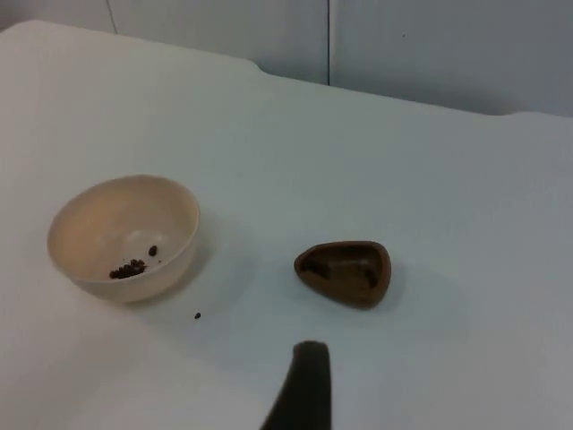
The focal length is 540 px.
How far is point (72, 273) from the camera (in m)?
0.49
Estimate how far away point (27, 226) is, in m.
0.64
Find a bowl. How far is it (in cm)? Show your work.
Location: (110, 226)
Edges: (50, 228), (195, 247)
Size in pixels = sqrt((195 - 50)^2 + (247 - 228)^2) = 146 px
Physical size: about 14.3 cm
Distance = focal length * physical size / size in pixels = 540 * 14.3 / 146 = 52.9 cm
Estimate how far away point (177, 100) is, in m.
0.81
